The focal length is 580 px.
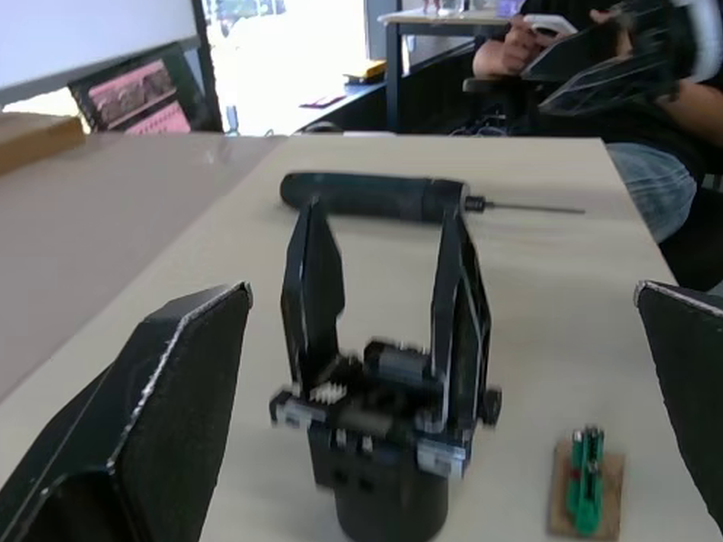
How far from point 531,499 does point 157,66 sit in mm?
851

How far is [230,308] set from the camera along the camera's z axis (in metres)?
0.09

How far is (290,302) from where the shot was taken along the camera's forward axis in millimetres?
195

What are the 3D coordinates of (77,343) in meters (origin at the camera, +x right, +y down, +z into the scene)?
(-0.174, 0.044, 0.363)

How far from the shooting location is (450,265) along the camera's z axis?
0.568ft

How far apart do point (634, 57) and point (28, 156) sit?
25.08 inches

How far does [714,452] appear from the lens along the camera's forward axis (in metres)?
0.08

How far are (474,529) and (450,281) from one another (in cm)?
12.4

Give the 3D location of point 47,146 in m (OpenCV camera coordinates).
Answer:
(-0.367, -0.147, 0.691)

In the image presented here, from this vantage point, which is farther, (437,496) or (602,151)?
(602,151)

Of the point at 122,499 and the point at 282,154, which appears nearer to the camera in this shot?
the point at 122,499

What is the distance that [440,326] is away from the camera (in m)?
0.18

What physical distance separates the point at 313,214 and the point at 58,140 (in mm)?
632

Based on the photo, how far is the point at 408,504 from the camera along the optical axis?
0.20 m

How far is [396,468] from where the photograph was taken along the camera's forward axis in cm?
18.9

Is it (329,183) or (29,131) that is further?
(29,131)

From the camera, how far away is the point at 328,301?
0.693 feet

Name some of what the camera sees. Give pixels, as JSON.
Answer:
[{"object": "seated person", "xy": [618, 106]}]
